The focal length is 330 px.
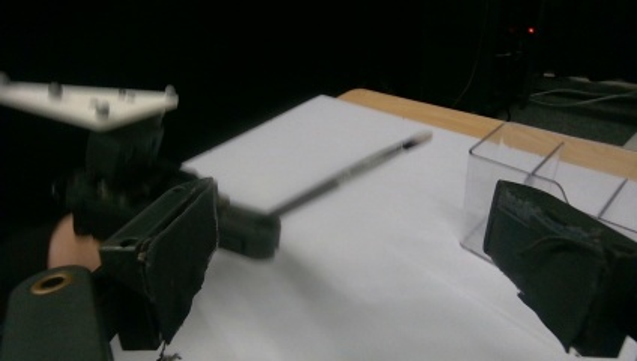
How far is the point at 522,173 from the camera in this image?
215mm

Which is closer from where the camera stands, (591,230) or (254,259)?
(591,230)

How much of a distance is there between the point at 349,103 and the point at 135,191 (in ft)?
1.668

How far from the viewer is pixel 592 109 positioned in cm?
155.4

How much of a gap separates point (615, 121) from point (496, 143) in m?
1.692

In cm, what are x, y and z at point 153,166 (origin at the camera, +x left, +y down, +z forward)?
(11.7, -1.1, 23.4)

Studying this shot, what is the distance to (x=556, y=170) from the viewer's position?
0.251 meters

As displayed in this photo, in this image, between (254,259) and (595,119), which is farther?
(595,119)

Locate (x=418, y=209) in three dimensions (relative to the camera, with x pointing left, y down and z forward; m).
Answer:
(-0.108, 0.030, 0.346)

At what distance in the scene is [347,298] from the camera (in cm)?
27.6

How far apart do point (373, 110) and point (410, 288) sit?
0.354m

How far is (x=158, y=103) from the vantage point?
0.666 feet

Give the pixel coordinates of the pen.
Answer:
[346,173]

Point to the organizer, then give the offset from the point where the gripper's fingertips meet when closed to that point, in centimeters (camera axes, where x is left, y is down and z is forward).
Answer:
(525, 173), offset (-12.8, -1.3, 10.1)

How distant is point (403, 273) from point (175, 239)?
9.85 inches

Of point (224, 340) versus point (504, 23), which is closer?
point (224, 340)

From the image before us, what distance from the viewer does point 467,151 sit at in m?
0.414

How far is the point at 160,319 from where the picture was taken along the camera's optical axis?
0.212 feet

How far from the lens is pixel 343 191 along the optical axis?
0.393 metres
